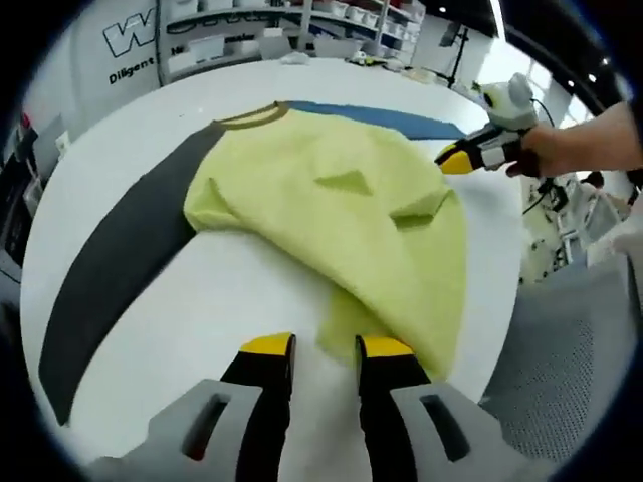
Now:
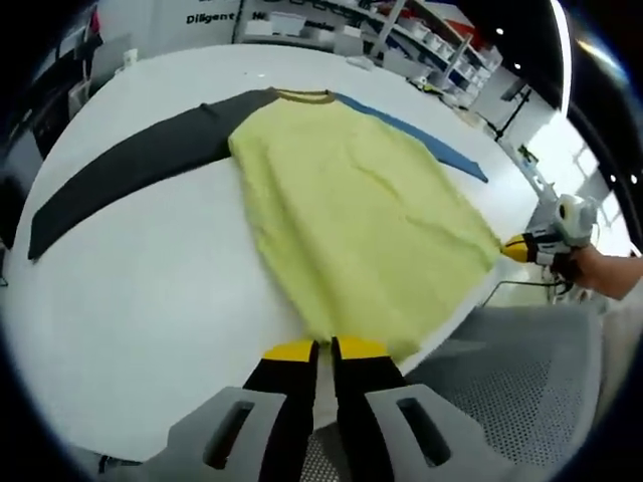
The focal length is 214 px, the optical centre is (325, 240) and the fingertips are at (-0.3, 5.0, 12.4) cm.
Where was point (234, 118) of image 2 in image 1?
[185, 175]
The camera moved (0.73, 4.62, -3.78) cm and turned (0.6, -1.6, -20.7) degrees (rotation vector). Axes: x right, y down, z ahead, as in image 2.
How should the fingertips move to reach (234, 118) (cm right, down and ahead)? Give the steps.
Match in image 1: (185, 175)
Lens distortion: too large to triangulate
Depth ≈ 23.5 cm
Right of the camera ≈ -12.3 cm
Down from the camera ≈ -16.4 cm
Offset = (right, down, depth) − fingertips = (-12.3, -16.4, 23.5) − (-0.3, 5.0, 12.4) = (-12.0, -21.4, 11.1) cm
If I closed now, would that point be between the fingertips? no
